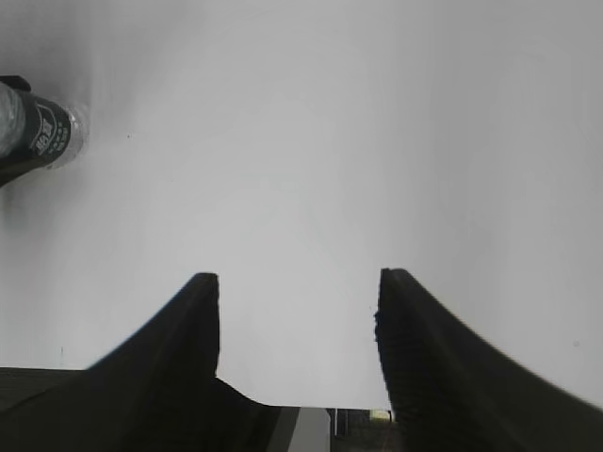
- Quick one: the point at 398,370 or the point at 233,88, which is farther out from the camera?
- I think the point at 233,88.
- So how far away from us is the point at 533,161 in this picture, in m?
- Around 0.362 meters.
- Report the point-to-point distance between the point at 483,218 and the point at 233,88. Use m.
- I get 0.231 meters.
